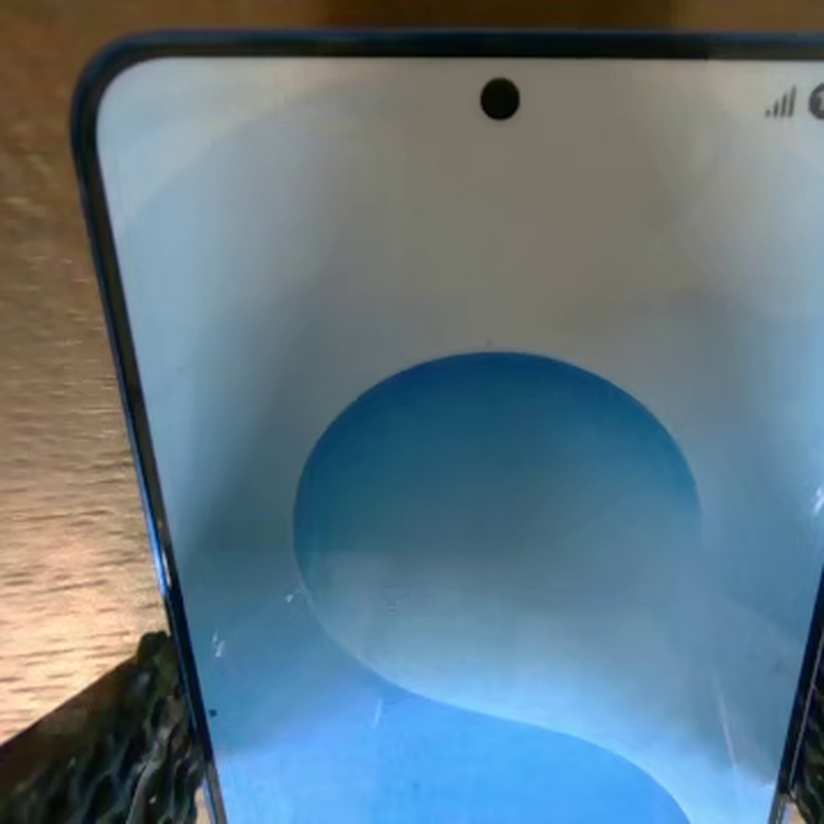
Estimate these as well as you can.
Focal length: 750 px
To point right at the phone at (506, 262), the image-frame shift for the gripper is up.
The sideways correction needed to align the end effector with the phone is 0.1 centimeters to the right.
